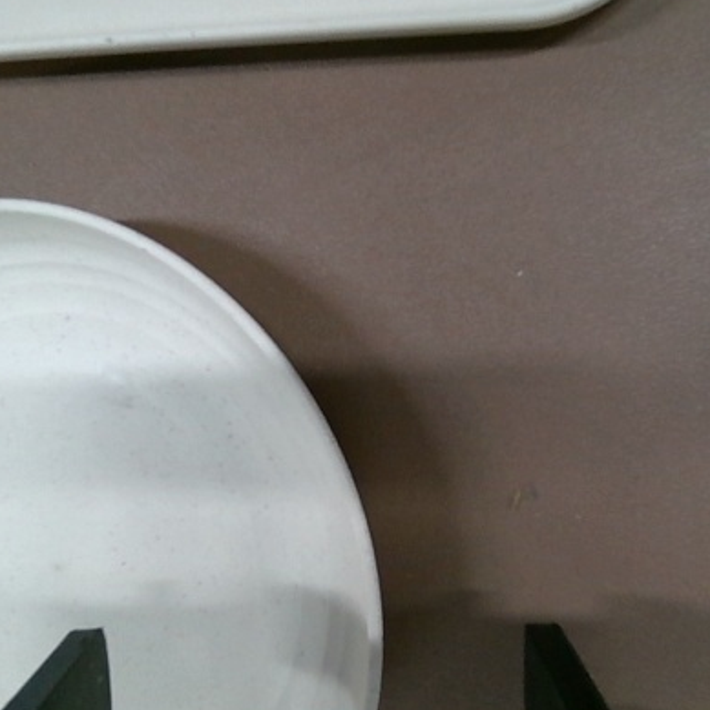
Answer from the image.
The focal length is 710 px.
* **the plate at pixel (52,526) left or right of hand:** left
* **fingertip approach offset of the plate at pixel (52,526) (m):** 0.040
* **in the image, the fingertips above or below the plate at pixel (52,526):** below
